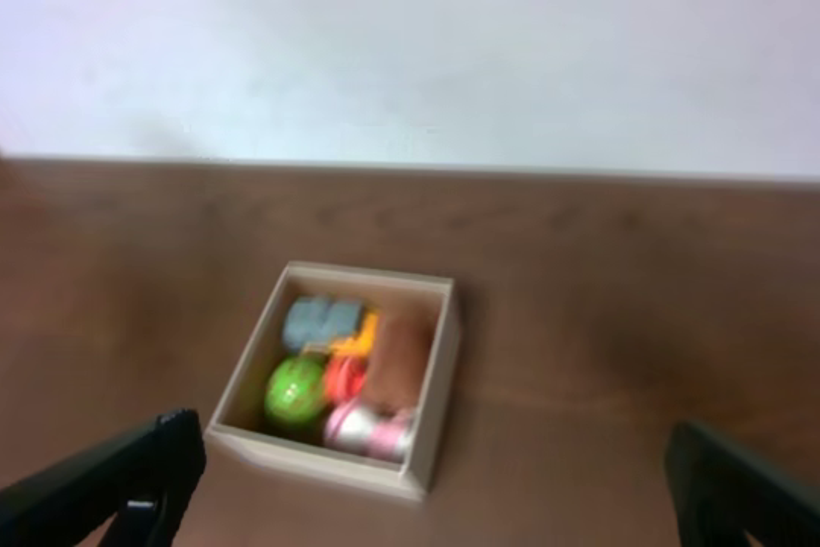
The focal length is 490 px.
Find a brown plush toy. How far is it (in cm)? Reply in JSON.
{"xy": [406, 328], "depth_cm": 48.8}
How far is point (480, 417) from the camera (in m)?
0.518
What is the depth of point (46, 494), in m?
0.064
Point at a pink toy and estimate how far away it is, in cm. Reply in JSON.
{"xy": [362, 433], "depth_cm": 47.6}
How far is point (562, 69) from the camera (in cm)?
57.7
